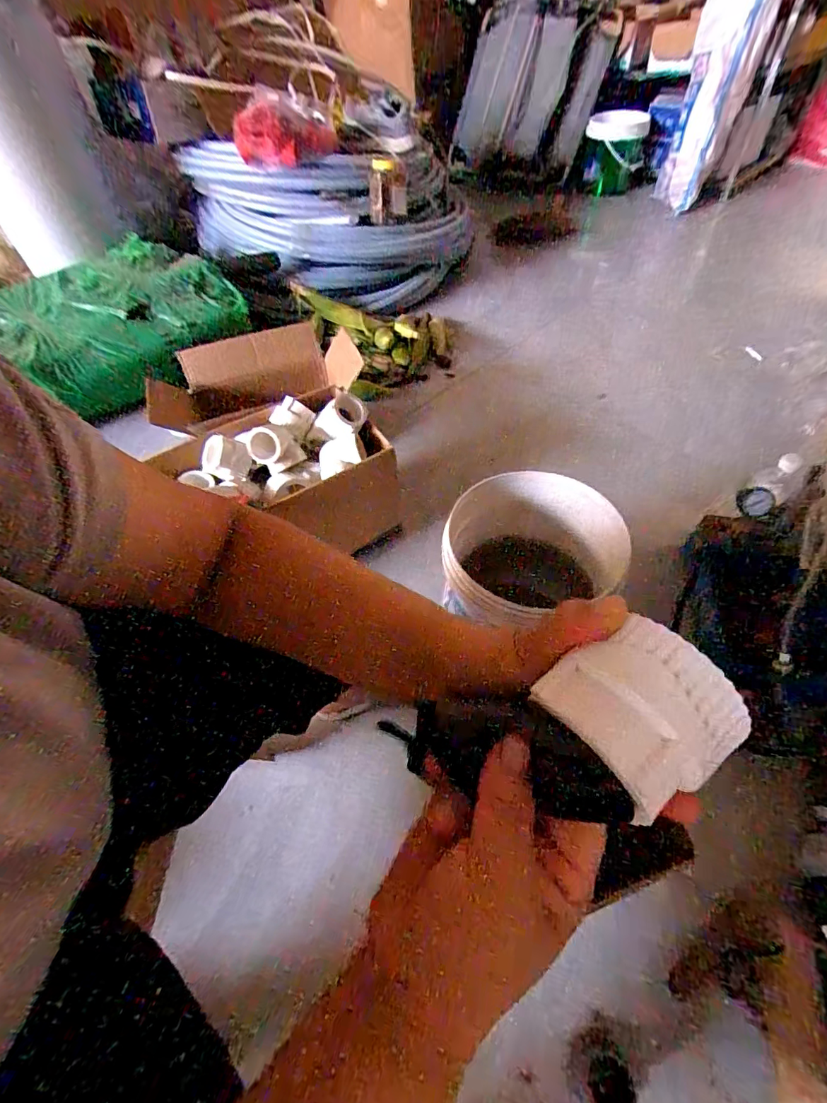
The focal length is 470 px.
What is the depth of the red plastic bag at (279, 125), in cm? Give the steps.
Edge pixels: (232, 135), (337, 135)
Actual size ~ 31.7 cm
Apparent size = 337 - 232 = 105 px
Depth = focal length * actual size / apparent size = 470 * 31.7 / 105 = 141.9 cm
